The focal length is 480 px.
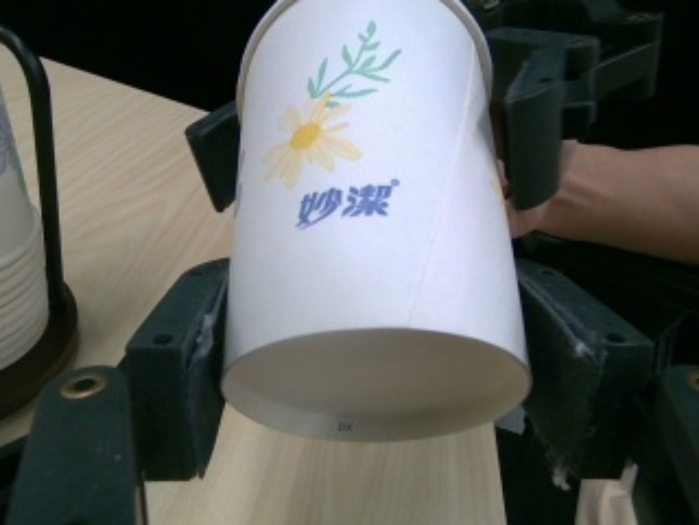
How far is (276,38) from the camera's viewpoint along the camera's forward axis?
92 mm

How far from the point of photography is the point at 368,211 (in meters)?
0.073

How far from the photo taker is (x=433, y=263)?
71 mm

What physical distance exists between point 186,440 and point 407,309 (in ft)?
0.129

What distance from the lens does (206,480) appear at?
0.186 metres

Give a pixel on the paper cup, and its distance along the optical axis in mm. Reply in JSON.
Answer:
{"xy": [372, 219], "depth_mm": 72}

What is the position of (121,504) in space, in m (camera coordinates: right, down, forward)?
(-0.024, 0.025, 0.048)

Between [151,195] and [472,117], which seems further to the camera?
[151,195]

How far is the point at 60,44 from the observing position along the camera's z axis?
83.2 centimetres

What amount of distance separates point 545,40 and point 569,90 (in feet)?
0.072

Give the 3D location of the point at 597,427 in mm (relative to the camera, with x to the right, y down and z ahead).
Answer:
(37, 25, 73)

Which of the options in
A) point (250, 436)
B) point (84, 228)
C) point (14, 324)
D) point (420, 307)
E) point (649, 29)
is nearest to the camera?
point (420, 307)

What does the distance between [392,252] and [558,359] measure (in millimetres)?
34

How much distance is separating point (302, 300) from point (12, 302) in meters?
0.161

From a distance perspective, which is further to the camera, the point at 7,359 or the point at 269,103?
the point at 7,359

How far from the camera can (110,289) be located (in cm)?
25.2

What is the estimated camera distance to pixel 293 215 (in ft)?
0.248

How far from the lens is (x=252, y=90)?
9.4cm
